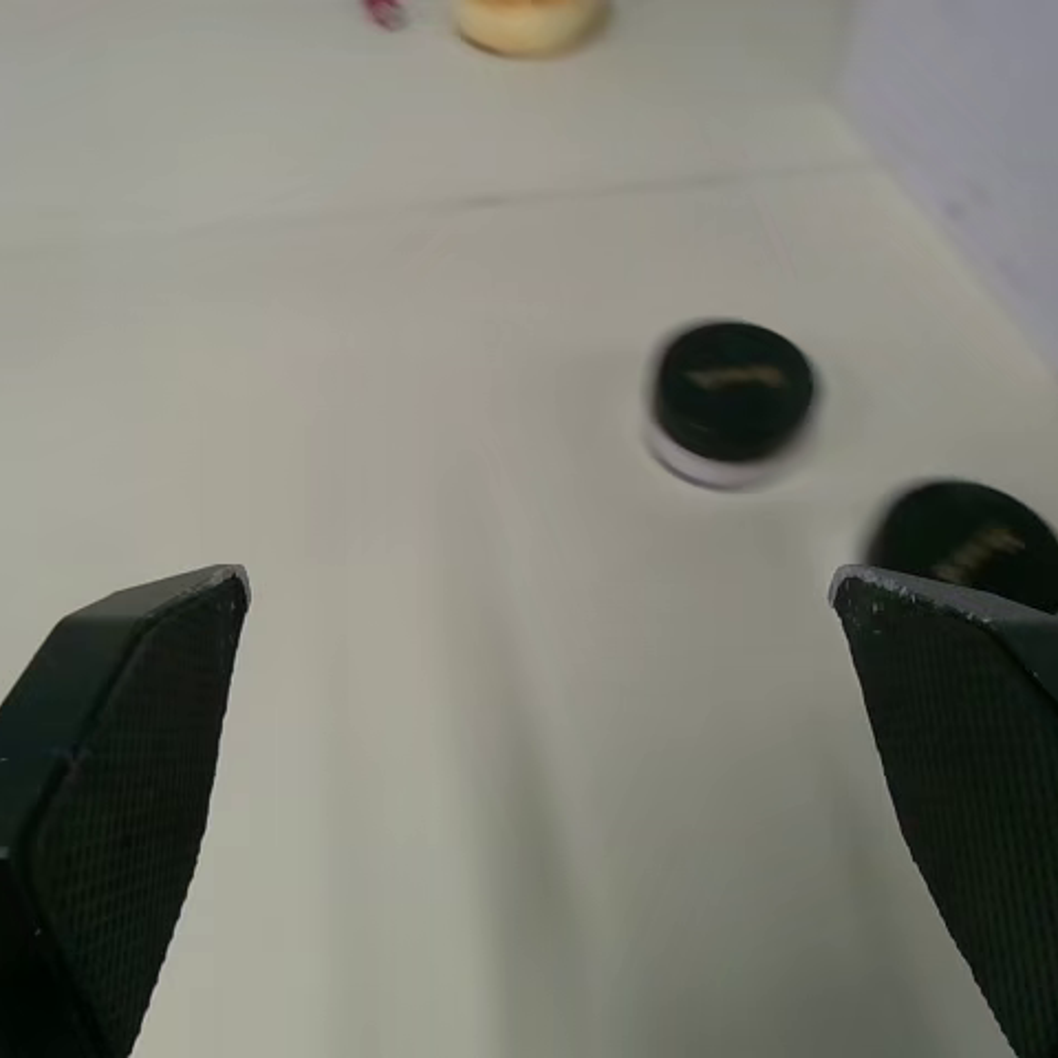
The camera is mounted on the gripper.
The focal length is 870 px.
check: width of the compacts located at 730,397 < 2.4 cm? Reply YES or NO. NO
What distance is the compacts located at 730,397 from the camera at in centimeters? The camera is 26.6 cm from the compacts located at 730,397.
